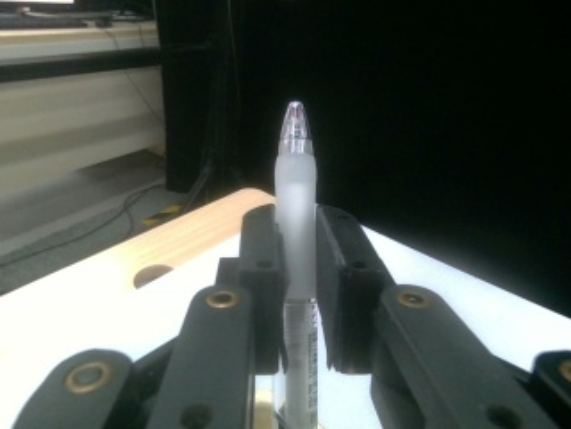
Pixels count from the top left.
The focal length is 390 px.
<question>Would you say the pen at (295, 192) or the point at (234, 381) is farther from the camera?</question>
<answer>The pen at (295, 192)</answer>
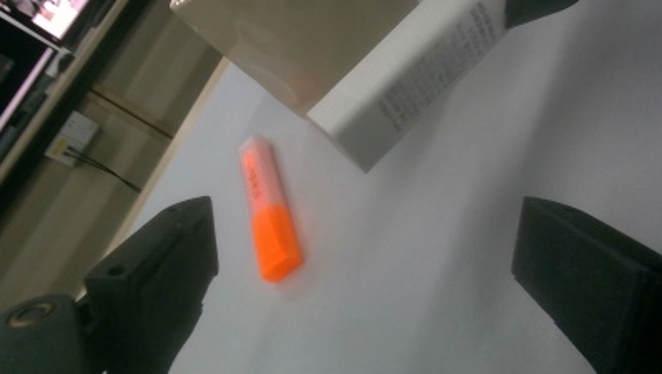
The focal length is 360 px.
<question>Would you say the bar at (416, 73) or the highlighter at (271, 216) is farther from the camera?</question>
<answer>The highlighter</answer>
